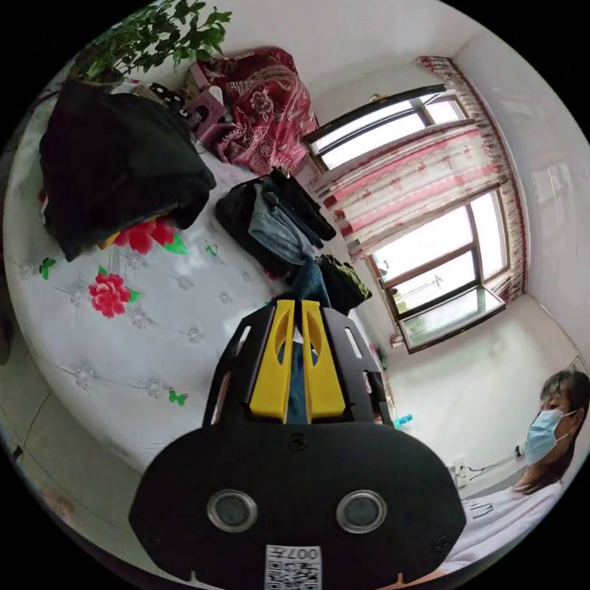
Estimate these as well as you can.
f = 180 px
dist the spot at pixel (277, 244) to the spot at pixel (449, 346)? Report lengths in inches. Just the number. 102.3
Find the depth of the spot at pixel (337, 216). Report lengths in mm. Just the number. 1736
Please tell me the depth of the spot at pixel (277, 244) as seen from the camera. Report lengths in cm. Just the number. 67.5
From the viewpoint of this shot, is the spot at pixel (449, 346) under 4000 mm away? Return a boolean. true
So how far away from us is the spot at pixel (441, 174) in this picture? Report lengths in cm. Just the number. 130.4
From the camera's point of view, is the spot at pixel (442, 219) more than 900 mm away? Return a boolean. true
